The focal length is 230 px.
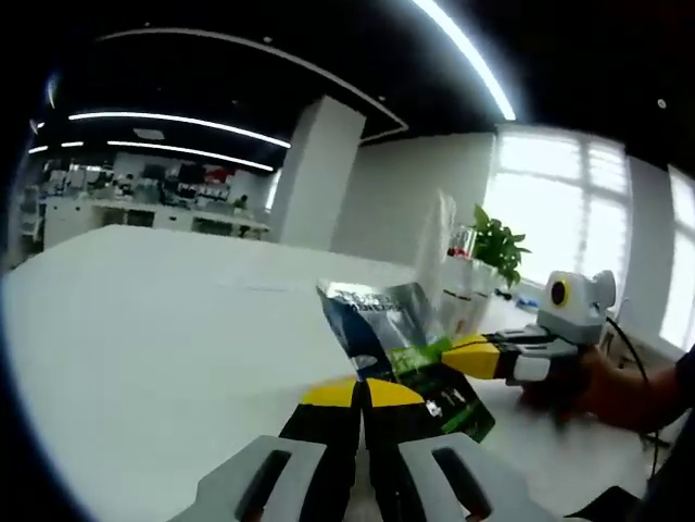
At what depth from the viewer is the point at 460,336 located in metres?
0.222

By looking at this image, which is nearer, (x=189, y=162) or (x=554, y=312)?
(x=554, y=312)

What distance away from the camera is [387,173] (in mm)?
3324

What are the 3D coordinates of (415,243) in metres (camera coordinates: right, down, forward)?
(0.731, -0.401, 2.882)

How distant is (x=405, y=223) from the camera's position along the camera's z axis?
9.883 ft

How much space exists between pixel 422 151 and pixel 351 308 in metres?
3.349

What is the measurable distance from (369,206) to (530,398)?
3585mm

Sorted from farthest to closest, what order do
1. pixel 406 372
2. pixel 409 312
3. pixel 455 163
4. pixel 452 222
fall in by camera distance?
pixel 455 163
pixel 452 222
pixel 409 312
pixel 406 372

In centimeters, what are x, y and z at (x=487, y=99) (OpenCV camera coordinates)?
(144.3, -196.0, 171.8)

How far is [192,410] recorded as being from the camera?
0.300ft

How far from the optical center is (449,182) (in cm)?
255.3

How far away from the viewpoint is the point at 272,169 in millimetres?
4886

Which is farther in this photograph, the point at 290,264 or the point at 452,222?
the point at 290,264

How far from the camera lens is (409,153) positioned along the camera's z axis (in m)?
3.018

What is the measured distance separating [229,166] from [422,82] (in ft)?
13.798

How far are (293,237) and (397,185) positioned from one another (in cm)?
167.6

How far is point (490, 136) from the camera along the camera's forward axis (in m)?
2.109

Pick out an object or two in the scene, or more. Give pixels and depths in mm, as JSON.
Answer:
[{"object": "broad white table", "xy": [163, 326], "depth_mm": 152}, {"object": "potted plant", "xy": [497, 247], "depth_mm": 799}]
